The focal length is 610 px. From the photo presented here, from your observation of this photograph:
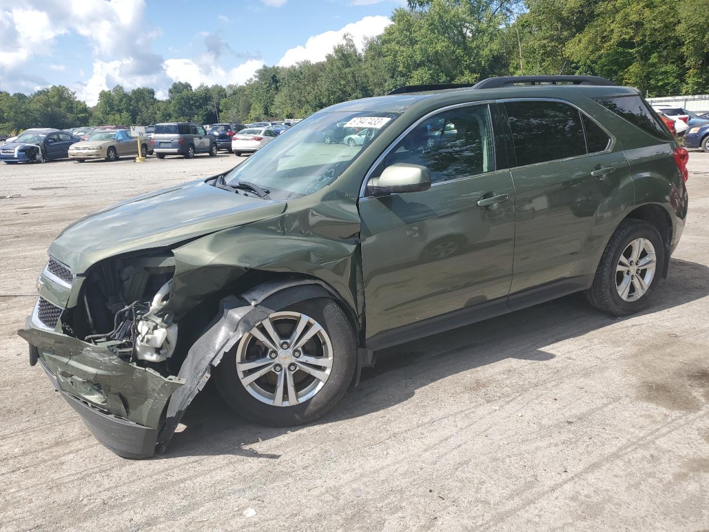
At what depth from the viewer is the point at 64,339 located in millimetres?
3027

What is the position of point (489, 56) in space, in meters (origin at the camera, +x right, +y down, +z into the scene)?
(15.76, -24.40, 70.75)

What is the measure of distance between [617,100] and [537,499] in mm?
3459

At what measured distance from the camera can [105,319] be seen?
11.5ft

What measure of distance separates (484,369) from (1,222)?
9.67 meters

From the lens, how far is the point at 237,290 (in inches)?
134

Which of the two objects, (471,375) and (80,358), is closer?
(80,358)

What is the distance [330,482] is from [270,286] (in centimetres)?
108

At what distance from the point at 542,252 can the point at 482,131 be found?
3.15ft

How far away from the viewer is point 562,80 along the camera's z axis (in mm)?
4840

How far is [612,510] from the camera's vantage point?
2670 millimetres

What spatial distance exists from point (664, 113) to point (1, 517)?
2740 centimetres

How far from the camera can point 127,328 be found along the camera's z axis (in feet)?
10.9

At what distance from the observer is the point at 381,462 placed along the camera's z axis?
122 inches

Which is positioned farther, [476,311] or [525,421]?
[476,311]

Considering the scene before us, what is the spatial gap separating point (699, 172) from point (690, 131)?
8.11 m

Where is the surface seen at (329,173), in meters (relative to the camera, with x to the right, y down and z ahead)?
(-0.15, -0.57, 3.77)

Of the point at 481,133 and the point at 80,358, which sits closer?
the point at 80,358

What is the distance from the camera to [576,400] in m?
3.68

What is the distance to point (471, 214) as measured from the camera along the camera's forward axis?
3934mm

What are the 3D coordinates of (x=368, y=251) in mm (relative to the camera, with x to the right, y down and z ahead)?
(80, -83, 3578)

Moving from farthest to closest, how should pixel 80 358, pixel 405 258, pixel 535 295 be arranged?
pixel 535 295, pixel 405 258, pixel 80 358

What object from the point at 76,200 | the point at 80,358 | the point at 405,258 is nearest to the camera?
the point at 80,358
